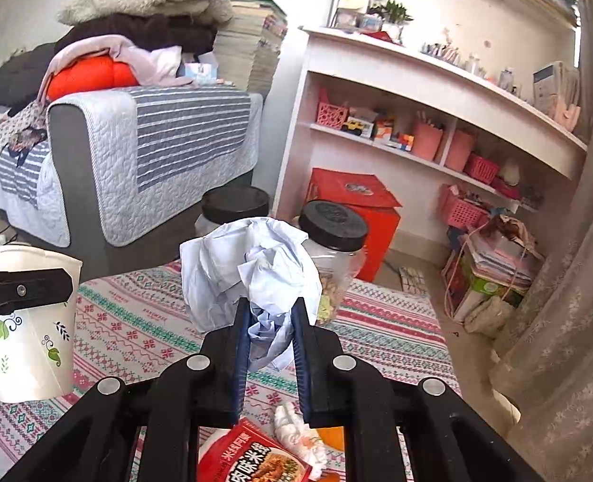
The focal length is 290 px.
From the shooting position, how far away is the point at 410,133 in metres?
0.96

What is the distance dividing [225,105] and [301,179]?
424mm

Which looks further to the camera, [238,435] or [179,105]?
[179,105]

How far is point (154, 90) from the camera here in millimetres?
509

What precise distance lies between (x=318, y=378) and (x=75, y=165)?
57.8 centimetres

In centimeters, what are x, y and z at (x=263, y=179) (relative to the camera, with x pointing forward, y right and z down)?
(124.8, -14.2, -26.9)

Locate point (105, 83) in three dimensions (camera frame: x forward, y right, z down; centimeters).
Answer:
(49.9, -43.7, -36.8)

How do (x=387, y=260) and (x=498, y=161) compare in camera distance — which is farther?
(x=387, y=260)

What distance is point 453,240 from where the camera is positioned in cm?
108.0

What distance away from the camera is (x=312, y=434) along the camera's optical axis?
0.26 m

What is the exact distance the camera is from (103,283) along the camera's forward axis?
0.39 m

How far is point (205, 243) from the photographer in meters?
0.14

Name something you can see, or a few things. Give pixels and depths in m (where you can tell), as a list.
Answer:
- cup [22, 324]
- grey sofa [141, 153]: 0.518 m
- white tissue scrap [296, 433]: 0.255 m

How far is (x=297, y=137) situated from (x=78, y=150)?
60.1 cm

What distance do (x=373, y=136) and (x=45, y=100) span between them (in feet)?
3.46

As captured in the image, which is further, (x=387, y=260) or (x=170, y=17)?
(x=387, y=260)

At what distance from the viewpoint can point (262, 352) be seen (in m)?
0.12

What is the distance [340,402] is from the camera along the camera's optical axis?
0.07 metres
